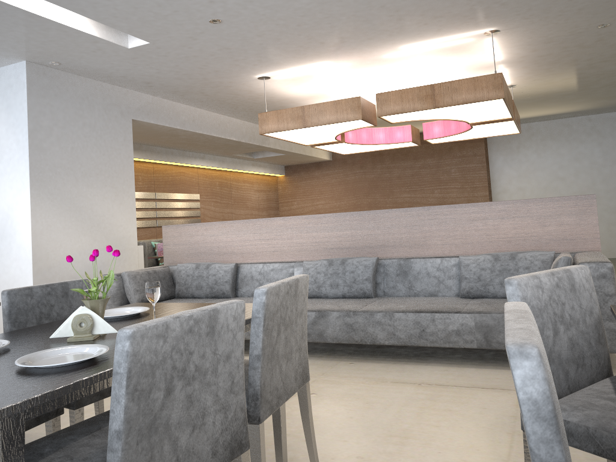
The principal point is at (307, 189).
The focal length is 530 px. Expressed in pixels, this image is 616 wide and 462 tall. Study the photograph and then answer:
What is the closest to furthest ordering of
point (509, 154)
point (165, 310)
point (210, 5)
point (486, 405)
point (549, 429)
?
point (549, 429) → point (165, 310) → point (486, 405) → point (210, 5) → point (509, 154)

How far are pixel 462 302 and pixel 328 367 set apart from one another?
979 millimetres

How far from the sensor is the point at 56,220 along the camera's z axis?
4751 millimetres

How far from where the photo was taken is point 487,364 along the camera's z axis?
328 centimetres

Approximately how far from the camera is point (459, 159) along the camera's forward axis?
32.1 ft

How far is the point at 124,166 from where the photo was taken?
18.3 ft

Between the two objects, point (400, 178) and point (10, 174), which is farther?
point (400, 178)

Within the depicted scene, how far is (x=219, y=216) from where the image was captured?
928 centimetres

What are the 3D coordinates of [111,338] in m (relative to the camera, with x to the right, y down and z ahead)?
(-0.58, 0.44, 1.58)

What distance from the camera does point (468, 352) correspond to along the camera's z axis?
3.58 metres

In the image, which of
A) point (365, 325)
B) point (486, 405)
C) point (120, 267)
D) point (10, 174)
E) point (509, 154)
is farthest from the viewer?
point (509, 154)

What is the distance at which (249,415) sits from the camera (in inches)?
59.5

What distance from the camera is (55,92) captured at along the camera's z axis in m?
4.86

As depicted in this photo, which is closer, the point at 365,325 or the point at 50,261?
the point at 365,325

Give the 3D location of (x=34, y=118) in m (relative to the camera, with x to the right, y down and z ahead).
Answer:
(-2.38, -0.61, 4.64)

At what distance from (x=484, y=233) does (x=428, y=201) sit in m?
6.11

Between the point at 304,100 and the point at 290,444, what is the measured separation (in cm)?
502

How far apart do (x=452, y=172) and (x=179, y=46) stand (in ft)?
21.5

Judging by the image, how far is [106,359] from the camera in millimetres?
1320

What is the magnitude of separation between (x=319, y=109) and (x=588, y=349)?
13.3 feet

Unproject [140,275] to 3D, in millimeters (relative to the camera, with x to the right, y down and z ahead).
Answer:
(-1417, 733, 4498)

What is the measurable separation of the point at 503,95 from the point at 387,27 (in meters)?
1.17

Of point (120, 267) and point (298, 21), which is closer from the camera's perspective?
point (298, 21)
